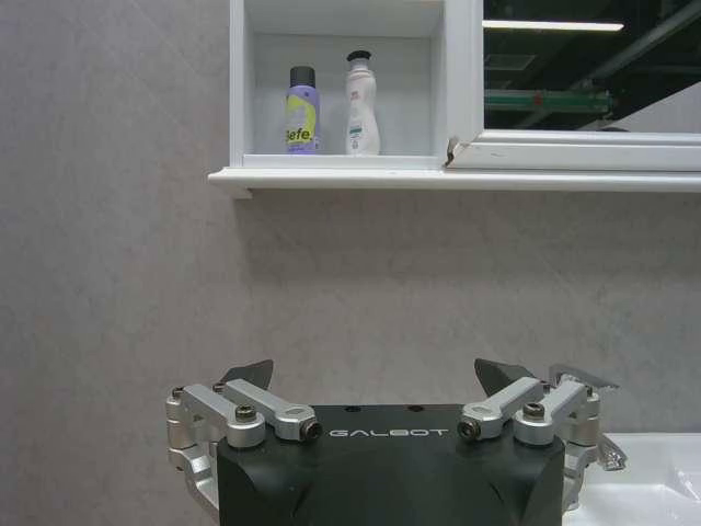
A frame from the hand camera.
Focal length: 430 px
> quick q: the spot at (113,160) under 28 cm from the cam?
No
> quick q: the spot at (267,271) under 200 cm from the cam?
Yes
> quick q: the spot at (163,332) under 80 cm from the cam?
Yes
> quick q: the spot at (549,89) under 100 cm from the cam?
Yes
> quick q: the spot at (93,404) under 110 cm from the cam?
Yes
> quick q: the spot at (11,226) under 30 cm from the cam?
No
